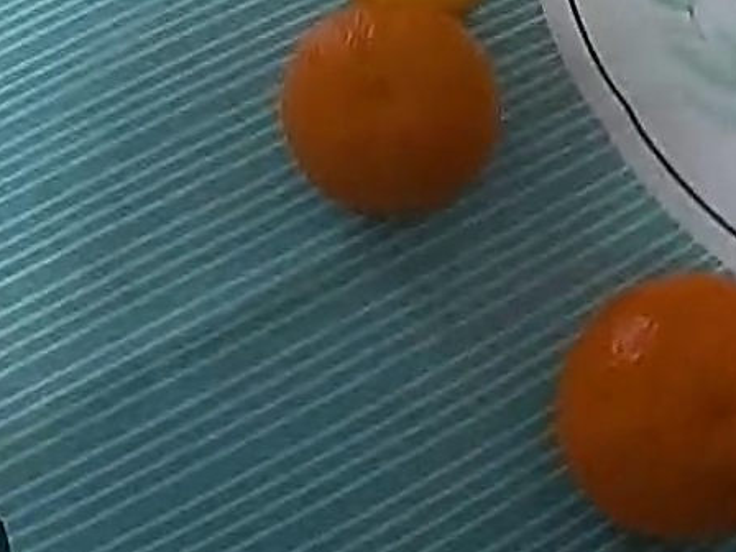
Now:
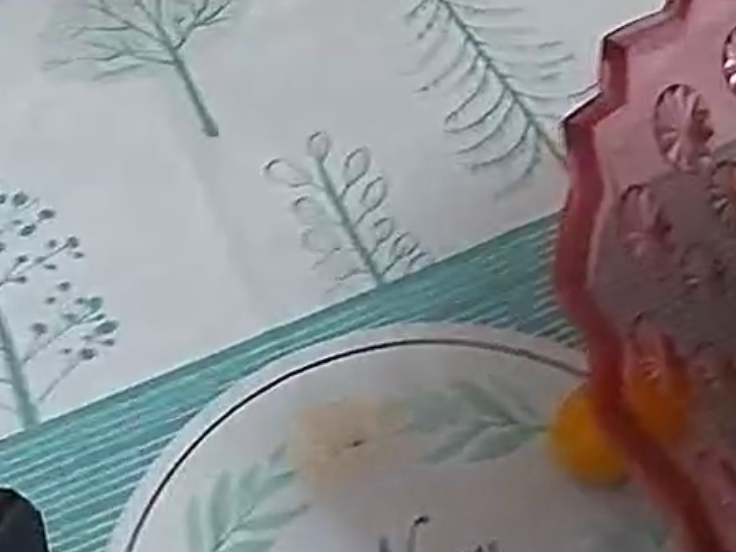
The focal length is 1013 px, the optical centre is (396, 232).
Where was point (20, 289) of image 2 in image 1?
out of view
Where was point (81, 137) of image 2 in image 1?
out of view
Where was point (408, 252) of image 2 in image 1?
out of view
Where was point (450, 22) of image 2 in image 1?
out of view
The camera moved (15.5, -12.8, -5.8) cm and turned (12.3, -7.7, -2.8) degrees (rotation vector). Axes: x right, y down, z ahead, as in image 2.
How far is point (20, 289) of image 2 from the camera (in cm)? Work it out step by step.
Match in image 1: out of view, so can't triangulate
Depth by eye ≈ 34.8 cm
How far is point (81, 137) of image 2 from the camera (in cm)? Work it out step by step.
Match in image 1: out of view, so can't triangulate
Depth by eye ≈ 38.6 cm
